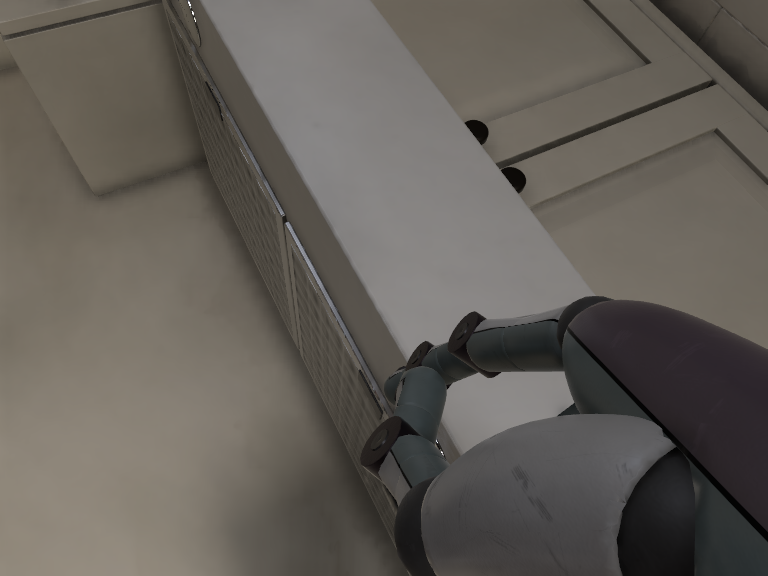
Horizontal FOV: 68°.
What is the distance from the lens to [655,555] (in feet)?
0.234

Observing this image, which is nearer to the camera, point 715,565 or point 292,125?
point 715,565

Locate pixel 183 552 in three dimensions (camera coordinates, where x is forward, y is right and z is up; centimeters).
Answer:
(70.0, -24.6, -32.4)

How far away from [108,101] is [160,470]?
0.510 m

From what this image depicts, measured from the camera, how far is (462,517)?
0.097m

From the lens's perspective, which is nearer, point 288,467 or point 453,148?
point 453,148

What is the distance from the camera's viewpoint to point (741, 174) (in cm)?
64.5

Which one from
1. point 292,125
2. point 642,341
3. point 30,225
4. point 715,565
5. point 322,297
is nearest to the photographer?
point 715,565

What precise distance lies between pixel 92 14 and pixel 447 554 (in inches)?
31.30

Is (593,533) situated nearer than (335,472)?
Yes

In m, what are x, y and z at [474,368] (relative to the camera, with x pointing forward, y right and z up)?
(0.182, 0.029, -0.026)

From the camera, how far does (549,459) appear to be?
8.5 cm

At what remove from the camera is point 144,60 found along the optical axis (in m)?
0.774

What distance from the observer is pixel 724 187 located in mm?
627

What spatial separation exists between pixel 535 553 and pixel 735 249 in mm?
614

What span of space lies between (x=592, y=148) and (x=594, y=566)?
0.627 meters

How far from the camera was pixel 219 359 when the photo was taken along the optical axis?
819 mm

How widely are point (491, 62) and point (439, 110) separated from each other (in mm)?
287

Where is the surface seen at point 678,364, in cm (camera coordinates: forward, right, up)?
(8.7, 4.5, -1.2)

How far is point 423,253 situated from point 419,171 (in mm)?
71

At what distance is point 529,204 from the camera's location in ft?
1.944

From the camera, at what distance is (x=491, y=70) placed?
0.685 metres

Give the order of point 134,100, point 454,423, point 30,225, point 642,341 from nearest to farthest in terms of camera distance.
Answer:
1. point 642,341
2. point 454,423
3. point 134,100
4. point 30,225
